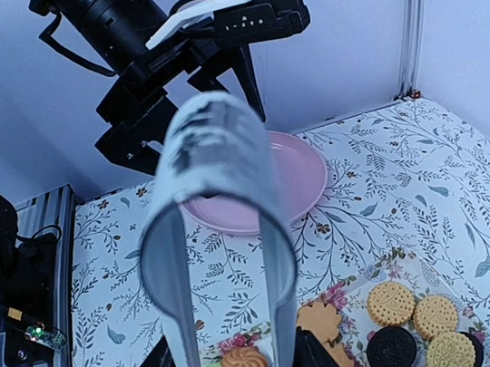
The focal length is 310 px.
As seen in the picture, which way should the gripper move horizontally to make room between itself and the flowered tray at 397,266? left
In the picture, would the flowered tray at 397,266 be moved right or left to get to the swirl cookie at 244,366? left
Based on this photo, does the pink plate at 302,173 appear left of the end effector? nope
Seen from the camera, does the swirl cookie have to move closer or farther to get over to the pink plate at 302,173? farther
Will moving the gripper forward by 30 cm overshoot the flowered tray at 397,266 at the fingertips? yep
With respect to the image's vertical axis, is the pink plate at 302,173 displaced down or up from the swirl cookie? up
